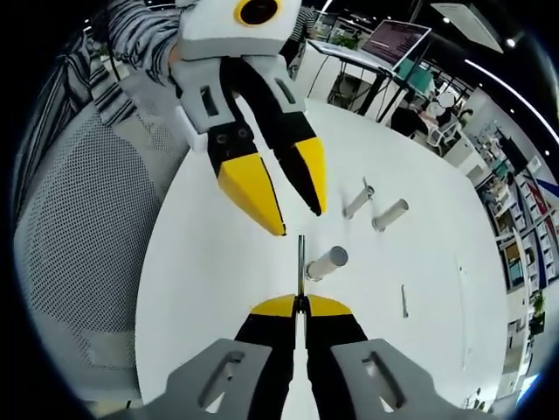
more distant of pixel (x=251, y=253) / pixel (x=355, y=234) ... Pixel (x=355, y=234).
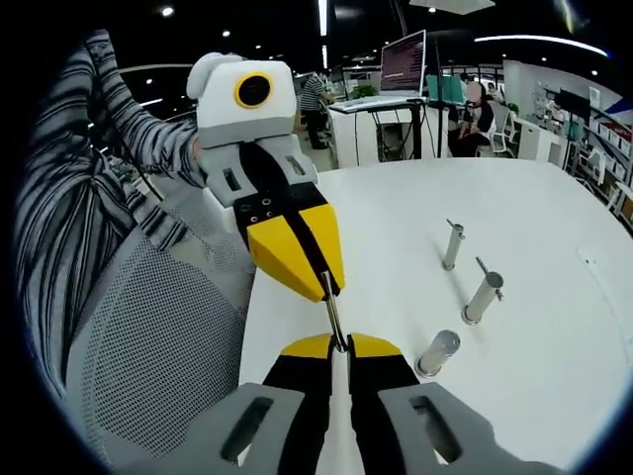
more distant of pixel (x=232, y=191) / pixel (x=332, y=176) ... Pixel (x=332, y=176).
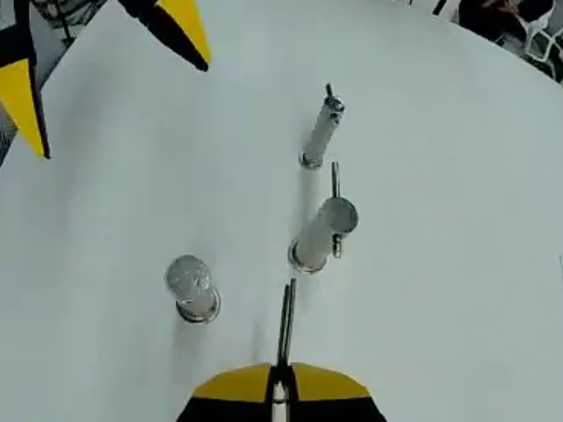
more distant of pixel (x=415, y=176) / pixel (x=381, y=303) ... Pixel (x=415, y=176).
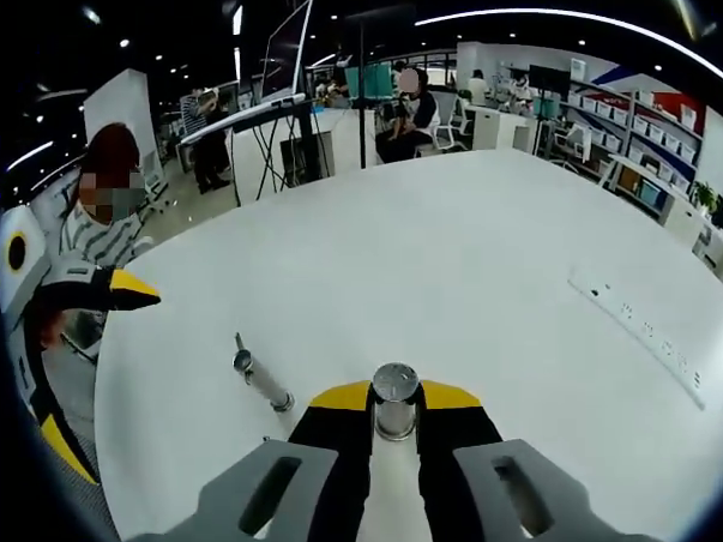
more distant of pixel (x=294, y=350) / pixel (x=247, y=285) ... Pixel (x=247, y=285).
